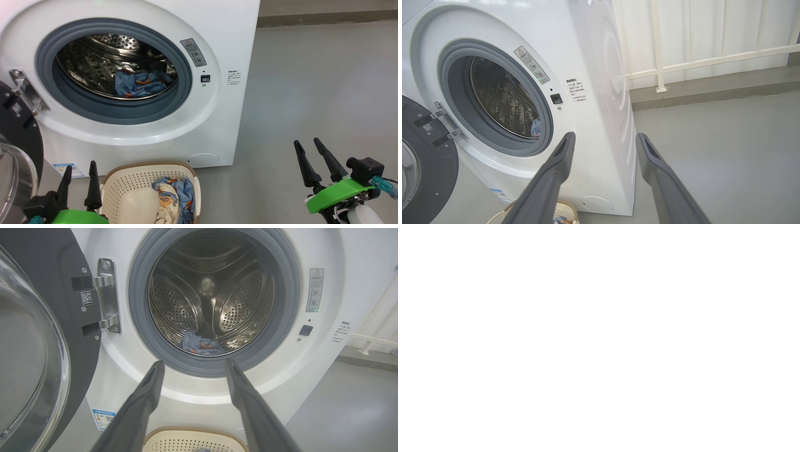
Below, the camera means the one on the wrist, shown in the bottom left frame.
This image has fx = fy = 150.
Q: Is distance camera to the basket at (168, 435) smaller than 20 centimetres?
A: nope
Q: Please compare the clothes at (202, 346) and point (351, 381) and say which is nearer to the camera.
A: the clothes at (202, 346)
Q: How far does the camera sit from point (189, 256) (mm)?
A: 516 millimetres
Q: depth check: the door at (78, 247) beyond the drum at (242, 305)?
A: nope
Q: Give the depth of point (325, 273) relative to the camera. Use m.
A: 0.252 metres
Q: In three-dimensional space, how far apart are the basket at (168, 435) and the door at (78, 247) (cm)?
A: 44.6 centimetres
